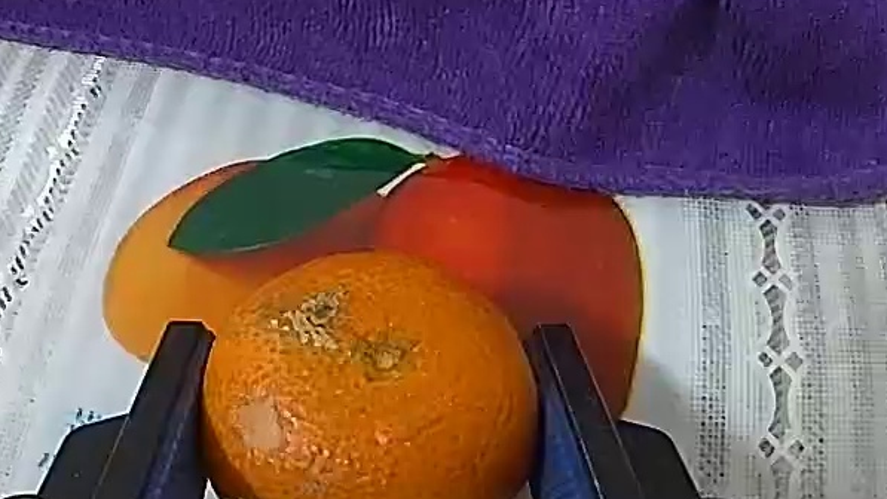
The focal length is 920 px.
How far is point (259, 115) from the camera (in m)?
0.160
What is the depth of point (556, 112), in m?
0.139
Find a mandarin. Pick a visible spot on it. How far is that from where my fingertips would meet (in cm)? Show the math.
Where the fingertips would meet: pixel (375, 365), depth ≈ 12.9 cm
Mandarin: pixel (370, 421), depth ≈ 9.3 cm
Forward = object depth - fingertip depth = 9.3 - 12.9 = -3.6 cm
Right of the fingertips ≈ -0.1 cm
Down from the fingertips ≈ -0.4 cm
Straight-line distance = sqrt(forward^2 + right^2 + down^2) = sqrt((-3.6)^2 + (-0.1)^2 + (-0.4)^2) = 3.6 cm
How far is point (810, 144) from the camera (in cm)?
13.8
